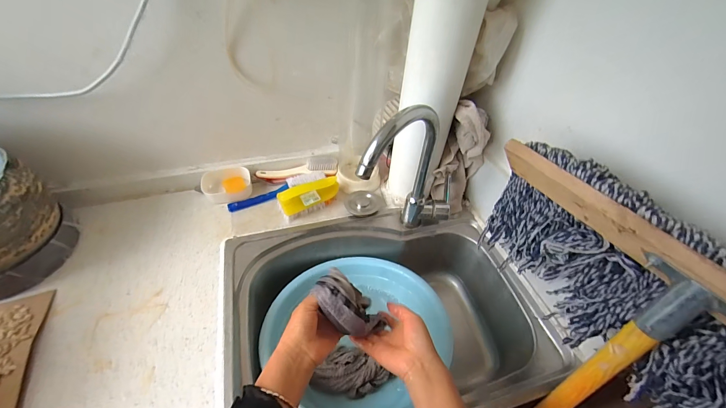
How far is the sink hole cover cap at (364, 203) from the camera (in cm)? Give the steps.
Edge pixels: (343, 203), (384, 203)
Actual size parallel to the image plane: about 9.5 cm
Size in the image = 384 - 343 = 41 px
Focal length: about 310 px
Distance from the camera = focal length * actual size / size in the image = 310 * 9.5 / 41 = 71.8 cm
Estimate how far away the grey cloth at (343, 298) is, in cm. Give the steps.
Edge pixels: (320, 277), (371, 333)
Actual size parallel to the image plane: about 11.8 cm
Size in the image = sqrt((371 - 320)^2 + (333 - 277)^2) = 76 px
Distance from the camera = focal length * actual size / size in the image = 310 * 11.8 / 76 = 48.1 cm
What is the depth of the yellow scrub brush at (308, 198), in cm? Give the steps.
Edge pixels: (280, 208), (338, 183)
Actual size parallel to the image plane: about 14.5 cm
Size in the image = sqrt((338 - 280)^2 + (208 - 183)^2) = 63 px
Distance from the camera = focal length * actual size / size in the image = 310 * 14.5 / 63 = 71.3 cm
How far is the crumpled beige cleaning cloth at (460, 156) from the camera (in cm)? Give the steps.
Edge pixels: (486, 112), (451, 212)
Actual size parallel to the image plane: about 22.6 cm
Size in the image = sqrt((486 - 451)^2 + (212 - 112)^2) = 106 px
Distance from the camera = focal length * actual size / size in the image = 310 * 22.6 / 106 = 66.1 cm
